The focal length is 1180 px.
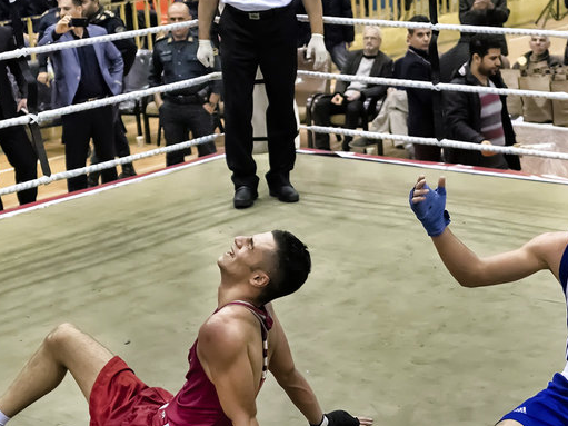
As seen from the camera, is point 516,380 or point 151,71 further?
point 151,71

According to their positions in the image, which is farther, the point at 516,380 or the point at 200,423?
the point at 516,380

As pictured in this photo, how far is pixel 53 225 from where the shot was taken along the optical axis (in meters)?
5.44

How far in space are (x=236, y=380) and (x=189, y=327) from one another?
129 centimetres

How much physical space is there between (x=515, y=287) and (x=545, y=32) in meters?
1.55

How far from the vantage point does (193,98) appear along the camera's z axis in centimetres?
702

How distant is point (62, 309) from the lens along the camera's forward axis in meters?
4.43

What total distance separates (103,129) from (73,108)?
1.16 meters

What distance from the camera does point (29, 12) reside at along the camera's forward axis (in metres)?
10.3

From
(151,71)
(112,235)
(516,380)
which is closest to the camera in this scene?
(516,380)

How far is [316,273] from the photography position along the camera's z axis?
4.64 meters

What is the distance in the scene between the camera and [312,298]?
173 inches

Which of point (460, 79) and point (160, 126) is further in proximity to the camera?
point (160, 126)

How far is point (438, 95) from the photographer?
19.8ft

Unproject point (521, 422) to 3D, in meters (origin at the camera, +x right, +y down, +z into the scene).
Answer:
(0.63, 0.56, 3.12)

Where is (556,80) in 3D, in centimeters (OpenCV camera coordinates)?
(176, -86, 759)

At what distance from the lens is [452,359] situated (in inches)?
150

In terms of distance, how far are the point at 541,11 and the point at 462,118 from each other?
30.8 feet

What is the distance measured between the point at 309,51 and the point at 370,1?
6.44 meters

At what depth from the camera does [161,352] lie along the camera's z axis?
4.00 meters

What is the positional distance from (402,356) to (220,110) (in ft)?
11.7

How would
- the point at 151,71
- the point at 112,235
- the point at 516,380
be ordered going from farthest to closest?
1. the point at 151,71
2. the point at 112,235
3. the point at 516,380

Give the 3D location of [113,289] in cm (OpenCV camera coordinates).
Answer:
(-67, 30, 461)
